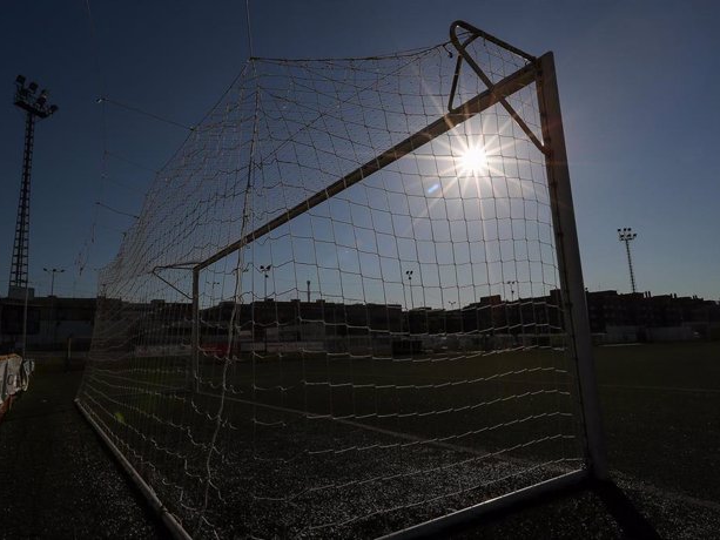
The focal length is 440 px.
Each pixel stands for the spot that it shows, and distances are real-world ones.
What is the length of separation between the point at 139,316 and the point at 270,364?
495 inches

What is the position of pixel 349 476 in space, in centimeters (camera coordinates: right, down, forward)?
(-8, 160, 343)

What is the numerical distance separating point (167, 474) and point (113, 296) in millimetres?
6079

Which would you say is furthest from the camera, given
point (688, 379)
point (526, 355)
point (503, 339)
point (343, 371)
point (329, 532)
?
point (343, 371)

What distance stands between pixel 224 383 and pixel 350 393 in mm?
7070

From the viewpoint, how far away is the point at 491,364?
50.1 feet

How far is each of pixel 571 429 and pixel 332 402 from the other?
4.11m

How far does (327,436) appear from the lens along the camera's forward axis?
5004mm

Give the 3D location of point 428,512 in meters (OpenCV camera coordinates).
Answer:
(0.41, 1.44, 2.62)

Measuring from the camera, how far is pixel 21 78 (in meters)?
31.3

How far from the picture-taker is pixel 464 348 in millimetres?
7724

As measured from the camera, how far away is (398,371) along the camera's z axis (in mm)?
14933

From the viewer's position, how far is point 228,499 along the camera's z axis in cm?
298

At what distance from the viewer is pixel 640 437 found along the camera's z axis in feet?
14.1

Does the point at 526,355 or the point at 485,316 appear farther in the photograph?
the point at 526,355

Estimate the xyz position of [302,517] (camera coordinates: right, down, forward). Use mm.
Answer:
(-341, 1470, 2636)

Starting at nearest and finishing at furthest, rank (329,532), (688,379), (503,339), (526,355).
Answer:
(329,532) < (503,339) < (526,355) < (688,379)

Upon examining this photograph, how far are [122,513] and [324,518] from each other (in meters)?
1.35

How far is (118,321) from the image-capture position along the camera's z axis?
8.56 metres

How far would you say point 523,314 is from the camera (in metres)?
4.12

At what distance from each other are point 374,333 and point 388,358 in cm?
32

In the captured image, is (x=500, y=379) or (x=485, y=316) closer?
(x=485, y=316)

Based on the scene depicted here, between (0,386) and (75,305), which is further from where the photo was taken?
(75,305)
